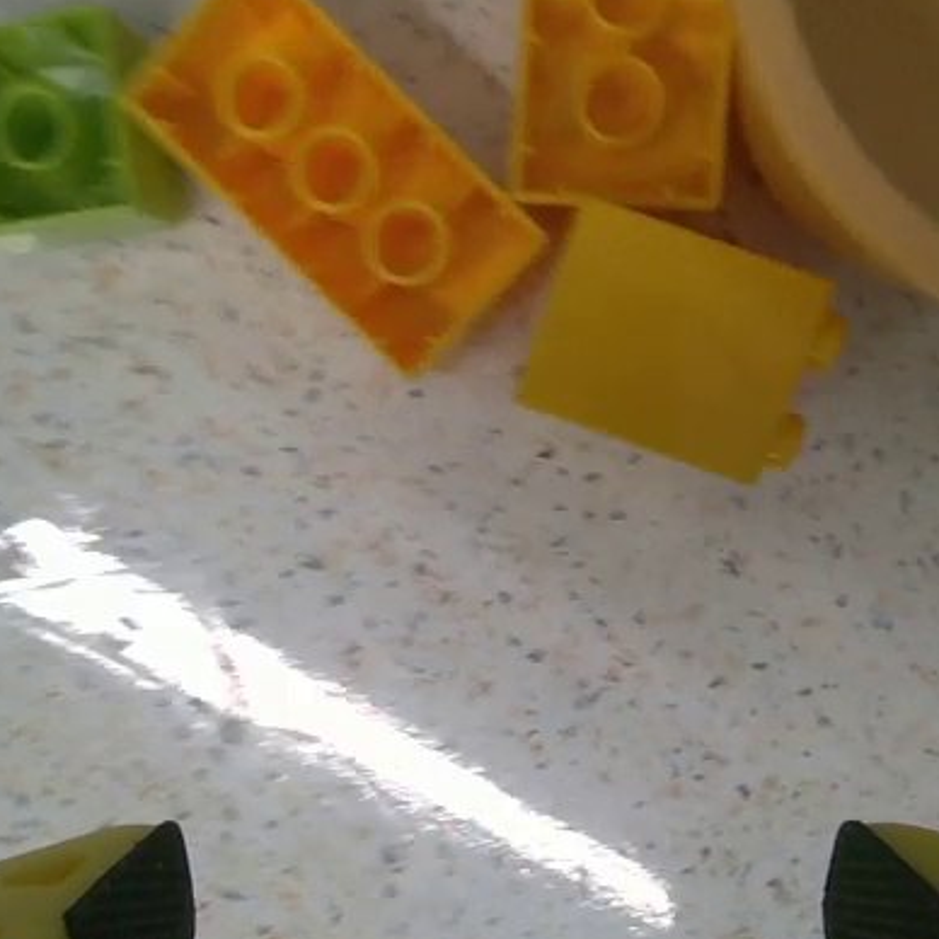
Is the small green brick seen at 47,165 right of the gripper or left of it?

Left, judging by the image.

By how much should the gripper move forward to bring its tips level with the small green brick seen at 47,165? Answer in inches.

3.6 inches more.

In the wrist cam view, is the small green brick seen at 47,165 up or down from where the gripper points, and by how much? Answer in inches.

2.2 inches up in the wrist view.

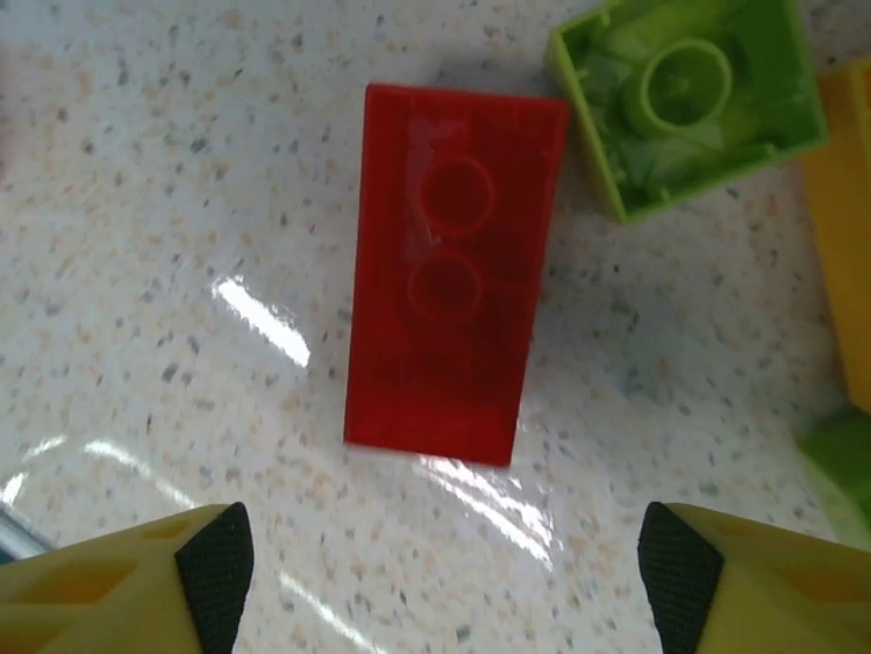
Is the green brick seen at 694,94 right of the gripper or left of it?

Right, judging by the image.

By how much should the gripper move forward to bring its tips level with the green brick seen at 694,94? Answer in inches.

0.9 inches more.

In the wrist cam view, is the green brick seen at 694,94 up or down from where the gripper points, and by how much? Answer in inches.

2.7 inches up in the wrist view.

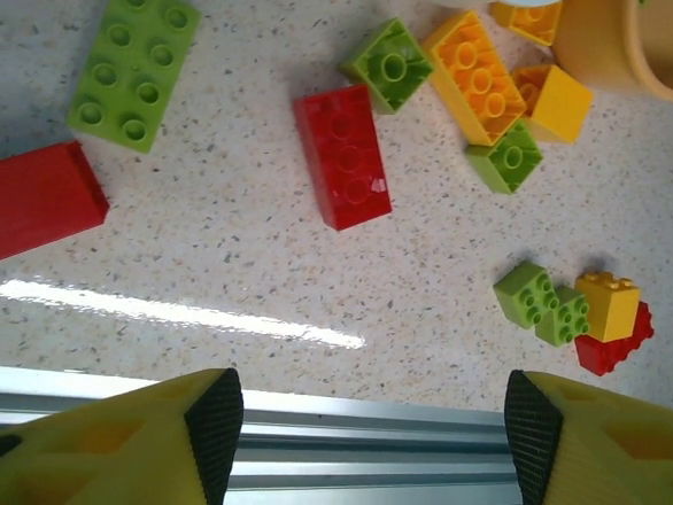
Is the orange-yellow brick seen at 471,77 right of the gripper or left of it?

Right, judging by the image.

By how much should the gripper move forward to bring its tips level with the yellow brick seen at 557,102? Answer in inches.

7.4 inches more.

In the wrist cam view, is the yellow brick seen at 557,102 up or down from where the gripper points, and by how much? Answer in inches.

0.9 inches up in the wrist view.

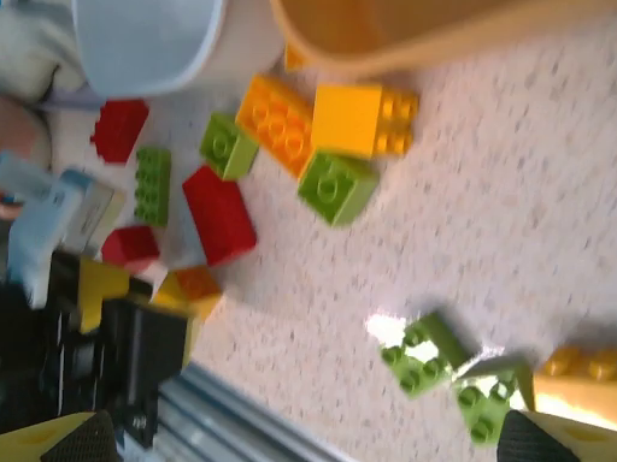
Is the small lime-green studded plastic brick seen at 229,152 right of the gripper or left of it?

Left, judging by the image.

By how much should the gripper move forward to bring its tips level with the small lime-green studded plastic brick seen at 229,152? Answer in inches.

9.2 inches more.

In the wrist cam view, is the yellow brick seen at 363,122 up or down from where the gripper points, and by how much? Answer in inches.

1.3 inches up in the wrist view.

